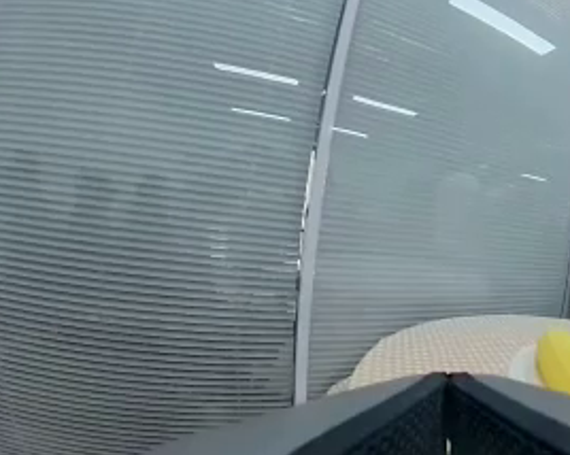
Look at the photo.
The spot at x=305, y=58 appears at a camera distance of 82.2 cm.
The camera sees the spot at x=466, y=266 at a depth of 92.1 cm.
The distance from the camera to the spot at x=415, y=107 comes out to 85.3 cm.
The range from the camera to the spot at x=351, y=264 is 89.7 cm.
